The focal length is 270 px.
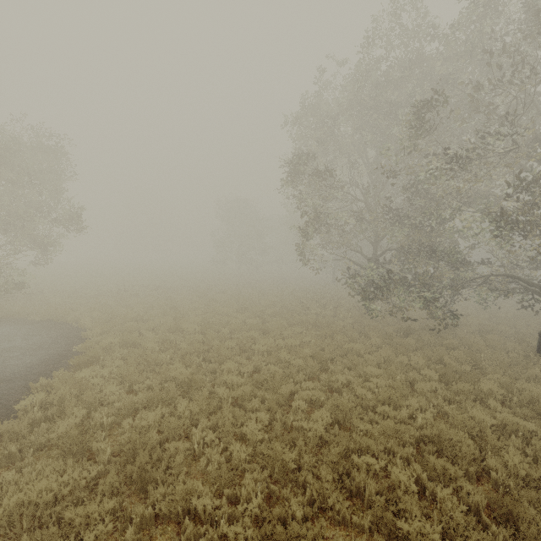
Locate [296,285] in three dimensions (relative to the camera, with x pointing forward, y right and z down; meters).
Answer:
(32.12, 3.06, 1.76)

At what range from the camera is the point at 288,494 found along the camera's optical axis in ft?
15.5

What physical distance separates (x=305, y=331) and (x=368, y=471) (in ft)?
30.1

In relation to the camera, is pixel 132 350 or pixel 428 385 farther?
pixel 132 350

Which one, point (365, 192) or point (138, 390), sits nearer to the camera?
point (138, 390)

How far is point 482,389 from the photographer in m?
8.66

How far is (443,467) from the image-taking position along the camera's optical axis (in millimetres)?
5340

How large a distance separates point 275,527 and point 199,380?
4.67 m

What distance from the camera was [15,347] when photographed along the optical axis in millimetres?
11188

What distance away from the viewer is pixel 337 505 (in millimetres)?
4496

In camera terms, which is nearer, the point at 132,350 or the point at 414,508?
the point at 414,508

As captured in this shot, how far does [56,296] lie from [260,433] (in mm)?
18806

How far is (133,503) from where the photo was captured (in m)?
4.74

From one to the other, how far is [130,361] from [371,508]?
7.88 m

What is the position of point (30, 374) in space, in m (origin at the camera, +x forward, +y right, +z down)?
(9.02, -8.02, 3.48)

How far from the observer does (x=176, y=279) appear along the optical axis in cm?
3142

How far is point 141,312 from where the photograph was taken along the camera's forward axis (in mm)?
16422

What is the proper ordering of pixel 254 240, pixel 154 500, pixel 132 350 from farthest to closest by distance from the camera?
1. pixel 254 240
2. pixel 132 350
3. pixel 154 500

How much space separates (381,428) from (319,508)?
2.32m

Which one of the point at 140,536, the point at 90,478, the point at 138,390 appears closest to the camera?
the point at 140,536

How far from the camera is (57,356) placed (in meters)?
10.5

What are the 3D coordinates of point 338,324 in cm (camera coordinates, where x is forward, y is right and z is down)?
(1448, 364, 287)

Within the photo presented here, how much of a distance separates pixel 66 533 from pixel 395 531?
515cm
